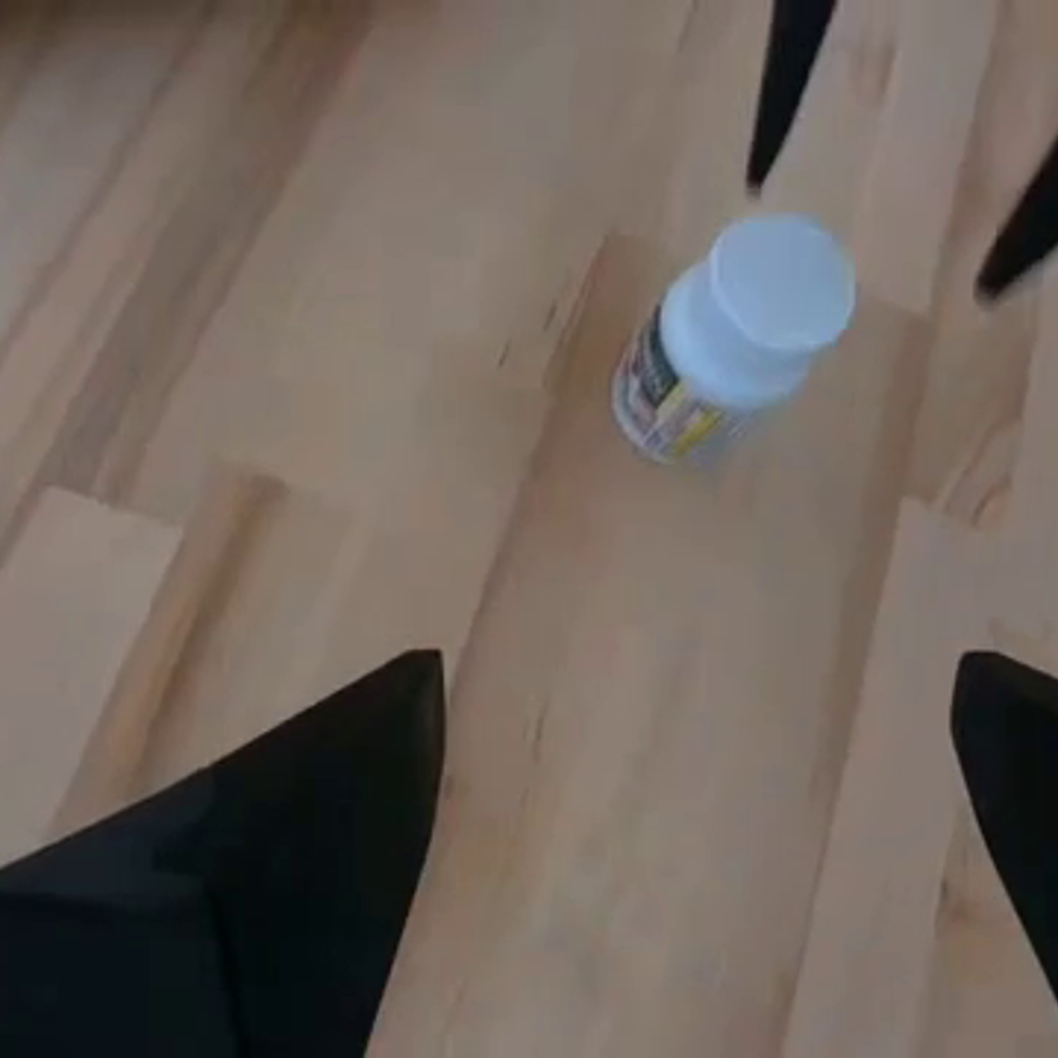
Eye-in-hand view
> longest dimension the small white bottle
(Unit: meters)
The longest visible dimension of the small white bottle is 0.092 m.
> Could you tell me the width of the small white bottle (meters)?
The width of the small white bottle is 0.045 m.
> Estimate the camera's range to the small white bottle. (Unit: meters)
Seen from the camera, the small white bottle lies at a depth of 0.256 m.
